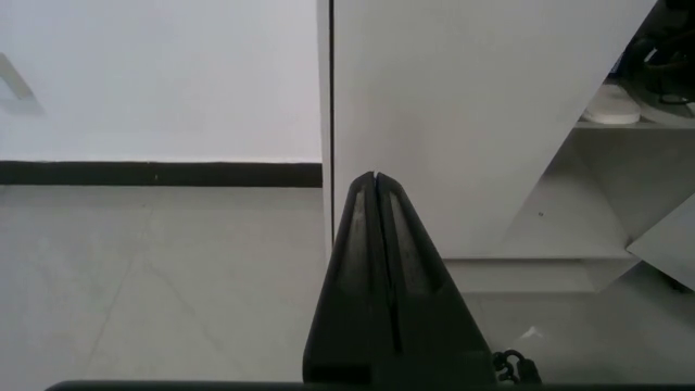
[INFO] camera range to the spot at (101, 259): 0.599 meters.
[INFO] camera range to the spot at (452, 129): 0.307 meters.
[INFO] camera range to the spot at (680, 138): 0.415 meters.
